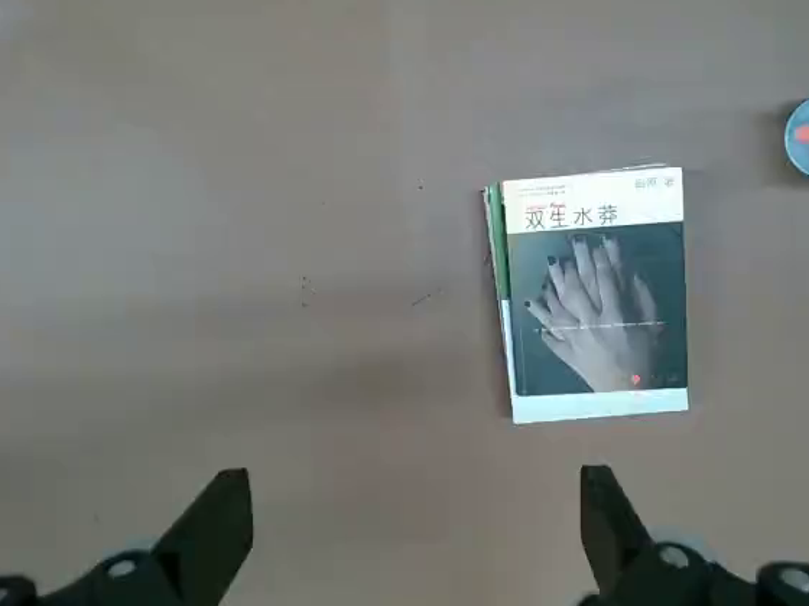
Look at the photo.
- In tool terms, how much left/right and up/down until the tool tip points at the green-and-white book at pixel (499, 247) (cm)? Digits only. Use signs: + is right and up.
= 5.4, 3.4
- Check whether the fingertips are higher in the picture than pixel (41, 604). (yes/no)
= Yes
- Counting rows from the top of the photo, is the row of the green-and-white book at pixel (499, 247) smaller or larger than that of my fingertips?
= Smaller
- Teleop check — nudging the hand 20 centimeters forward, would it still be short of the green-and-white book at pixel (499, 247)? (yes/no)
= Yes
